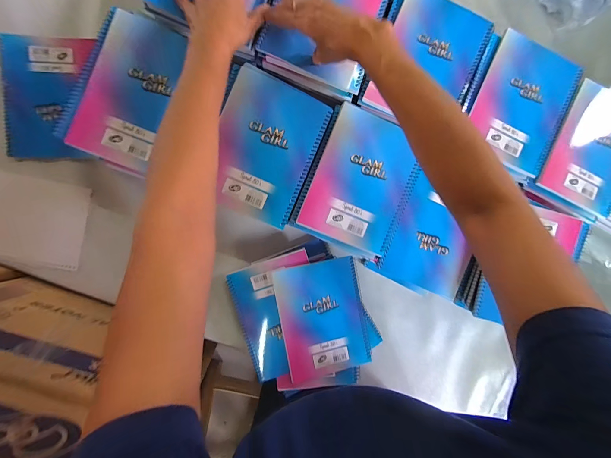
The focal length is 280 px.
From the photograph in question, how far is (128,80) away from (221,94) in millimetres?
175

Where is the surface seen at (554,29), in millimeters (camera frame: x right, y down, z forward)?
(525, -419, 583)

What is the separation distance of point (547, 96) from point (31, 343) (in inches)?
32.34

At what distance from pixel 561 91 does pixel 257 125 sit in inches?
19.46

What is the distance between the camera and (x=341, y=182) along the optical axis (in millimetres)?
425

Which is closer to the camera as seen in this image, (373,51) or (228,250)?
(373,51)

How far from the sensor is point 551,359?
19.9cm

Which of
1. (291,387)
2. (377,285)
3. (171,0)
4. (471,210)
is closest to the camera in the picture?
(471,210)

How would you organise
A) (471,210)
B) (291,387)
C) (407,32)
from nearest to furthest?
(471,210) → (407,32) → (291,387)

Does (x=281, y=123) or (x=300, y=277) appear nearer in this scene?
(x=281, y=123)

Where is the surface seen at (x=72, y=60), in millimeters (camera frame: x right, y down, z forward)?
(-396, -287, 471)

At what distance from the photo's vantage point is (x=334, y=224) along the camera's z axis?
42.6cm

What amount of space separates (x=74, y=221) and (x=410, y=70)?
1.882 feet

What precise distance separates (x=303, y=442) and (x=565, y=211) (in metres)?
0.55

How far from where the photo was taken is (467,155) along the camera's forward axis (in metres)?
0.27

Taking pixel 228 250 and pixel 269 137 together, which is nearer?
pixel 269 137

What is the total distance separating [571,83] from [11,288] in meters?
0.96

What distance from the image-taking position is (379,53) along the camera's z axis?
11.58 inches

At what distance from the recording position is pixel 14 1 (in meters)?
0.48

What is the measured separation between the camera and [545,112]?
0.46 m

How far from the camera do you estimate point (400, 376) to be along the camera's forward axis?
0.55 metres

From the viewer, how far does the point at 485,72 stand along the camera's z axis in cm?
44.7

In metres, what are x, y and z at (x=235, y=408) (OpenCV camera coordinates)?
(-0.344, 0.885, 1.366)
